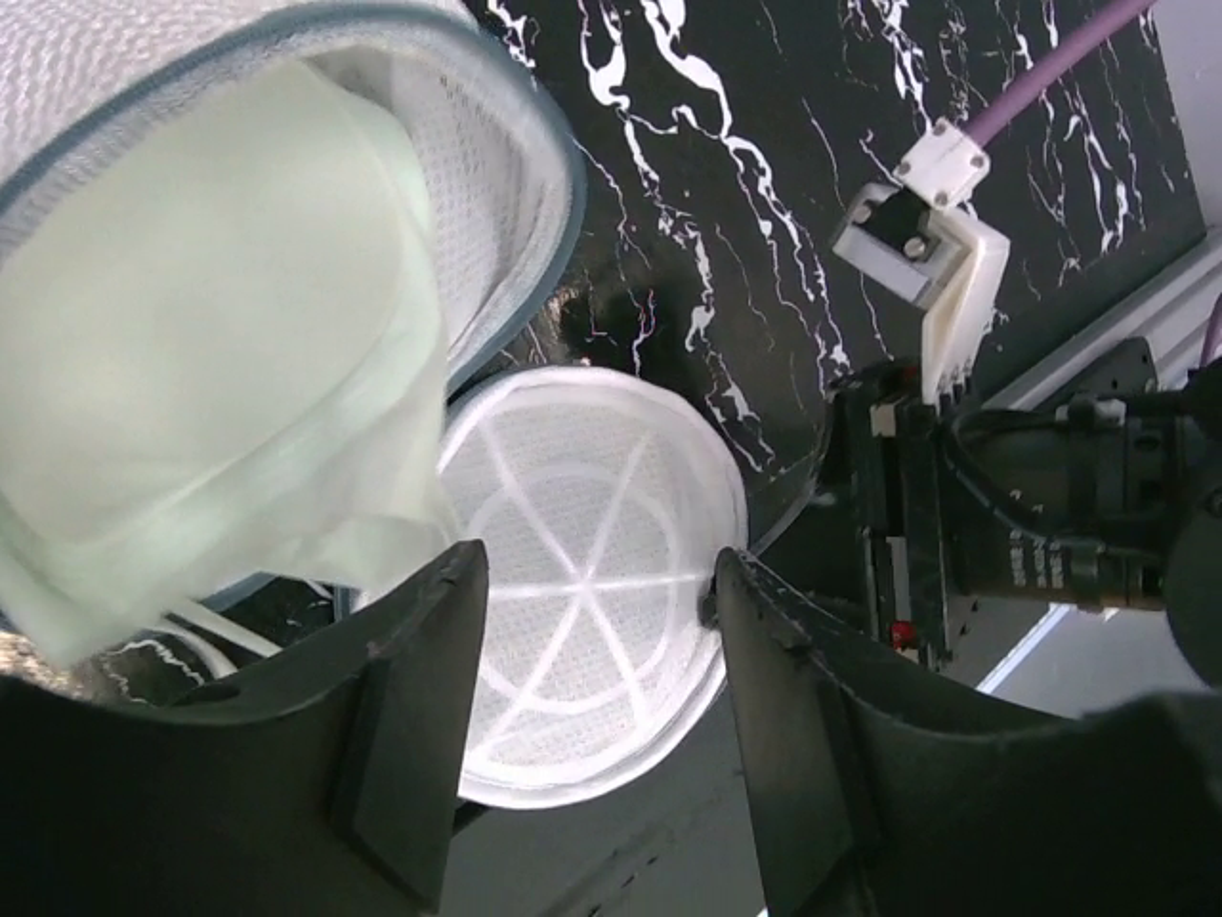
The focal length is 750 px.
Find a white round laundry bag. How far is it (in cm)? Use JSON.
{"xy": [600, 491], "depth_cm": 27.8}
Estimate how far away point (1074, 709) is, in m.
0.439
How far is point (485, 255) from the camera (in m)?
0.222
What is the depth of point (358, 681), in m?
0.080
